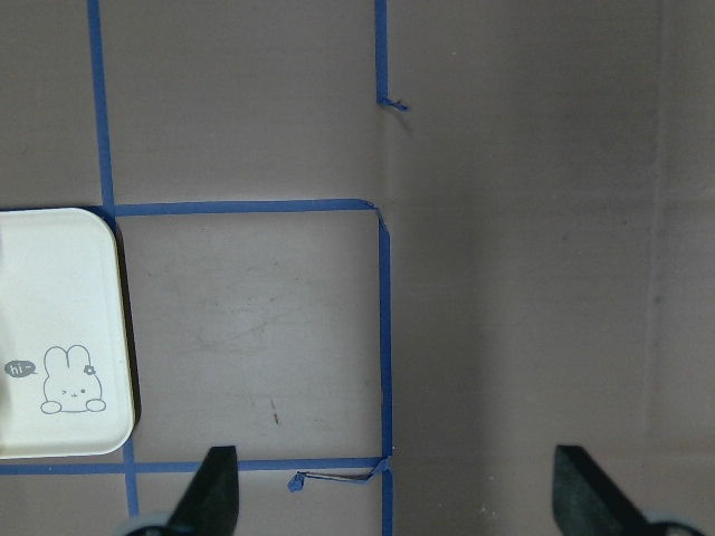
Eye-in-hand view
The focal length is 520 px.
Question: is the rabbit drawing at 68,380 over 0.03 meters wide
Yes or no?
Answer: Yes

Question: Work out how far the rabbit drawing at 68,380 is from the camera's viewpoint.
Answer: 47.0 centimeters

